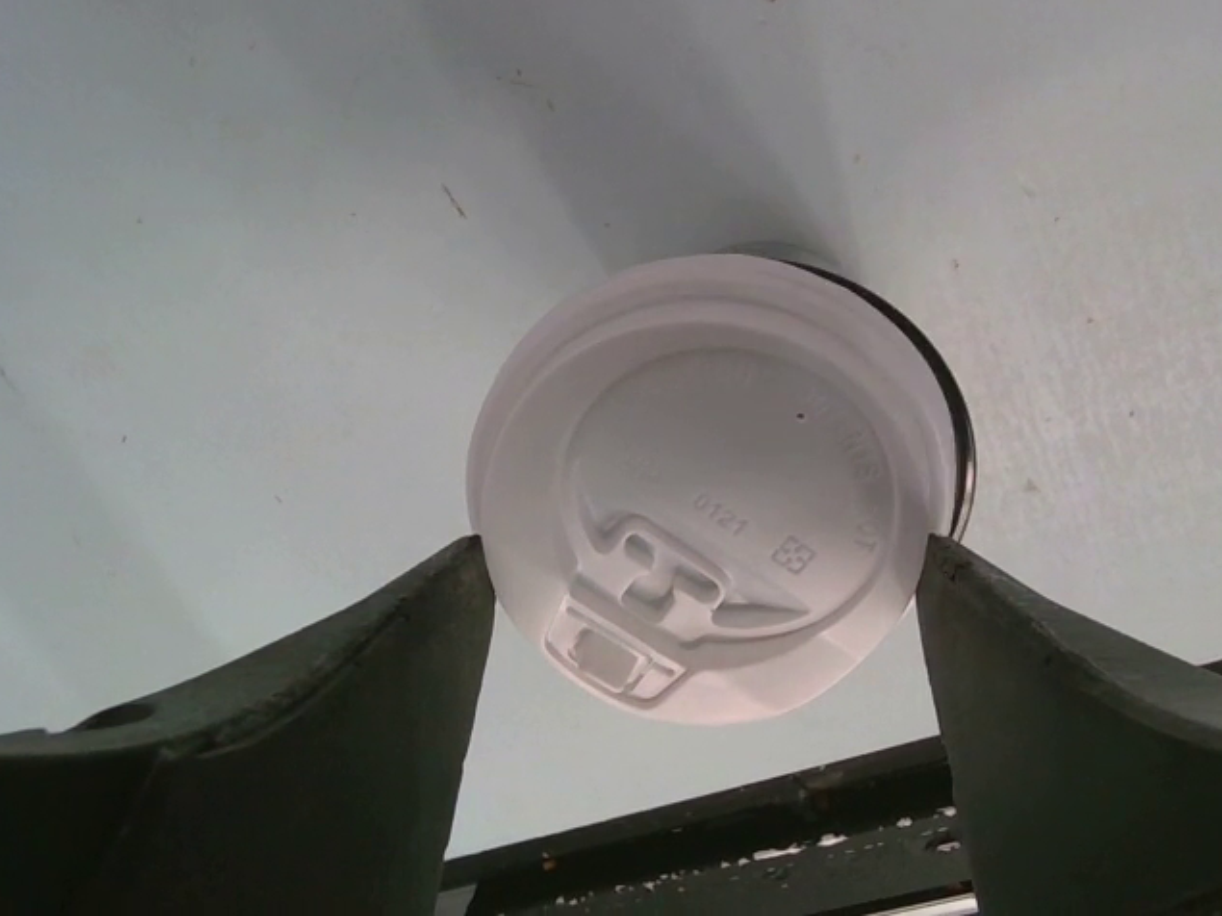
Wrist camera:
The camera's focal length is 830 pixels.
Give me the width of the lid at [718, 464], please.
[A] 0.8 cm
[B] 1.8 cm
[C] 8.2 cm
[D] 3.8 cm

C

Give me the depth of the lid at [718, 464].
[A] 14.1 cm
[B] 8.1 cm

A

